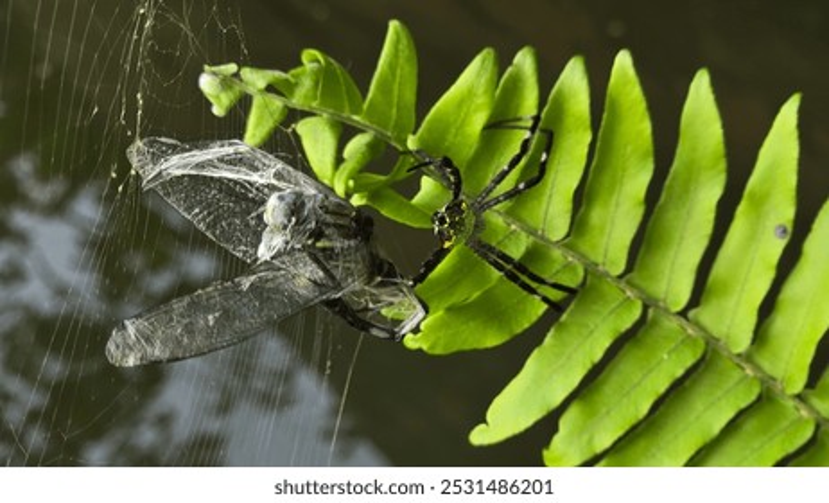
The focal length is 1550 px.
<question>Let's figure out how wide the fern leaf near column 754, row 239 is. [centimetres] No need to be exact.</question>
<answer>1 centimetre</answer>
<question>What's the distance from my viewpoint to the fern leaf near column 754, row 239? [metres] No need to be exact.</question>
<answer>0.27 metres</answer>
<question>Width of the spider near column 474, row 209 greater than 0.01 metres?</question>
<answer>yes</answer>
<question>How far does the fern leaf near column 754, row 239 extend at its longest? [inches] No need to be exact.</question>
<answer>2 inches</answer>
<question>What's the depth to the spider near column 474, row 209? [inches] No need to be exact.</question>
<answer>11 inches</answer>
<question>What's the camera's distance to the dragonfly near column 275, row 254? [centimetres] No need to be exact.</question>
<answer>25 centimetres</answer>
